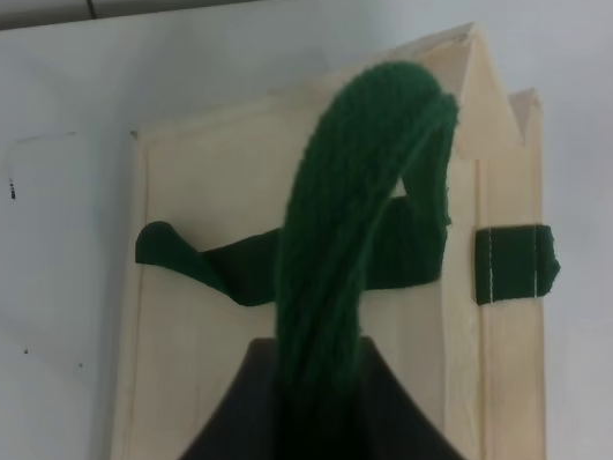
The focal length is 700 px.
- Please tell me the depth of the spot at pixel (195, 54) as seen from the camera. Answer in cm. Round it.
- 48 centimetres
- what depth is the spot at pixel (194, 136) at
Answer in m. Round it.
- 0.46 metres
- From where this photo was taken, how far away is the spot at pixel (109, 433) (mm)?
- 434 millimetres
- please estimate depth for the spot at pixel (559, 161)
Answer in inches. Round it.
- 20 inches
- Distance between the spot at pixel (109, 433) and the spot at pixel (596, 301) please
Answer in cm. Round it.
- 33 centimetres
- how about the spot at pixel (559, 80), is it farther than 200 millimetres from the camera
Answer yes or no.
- Yes
